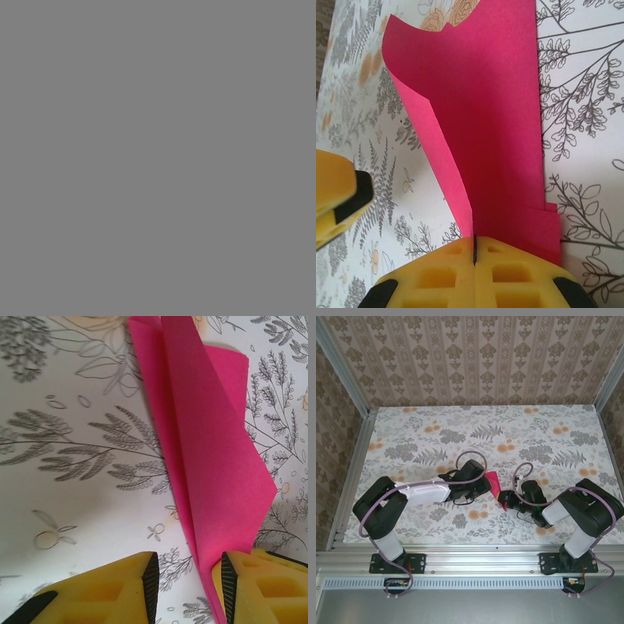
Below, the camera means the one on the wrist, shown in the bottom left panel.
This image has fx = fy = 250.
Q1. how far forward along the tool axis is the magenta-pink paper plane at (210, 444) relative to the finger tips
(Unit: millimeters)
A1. I'd say 35 mm.

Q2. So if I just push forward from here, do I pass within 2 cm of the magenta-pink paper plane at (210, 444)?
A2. no

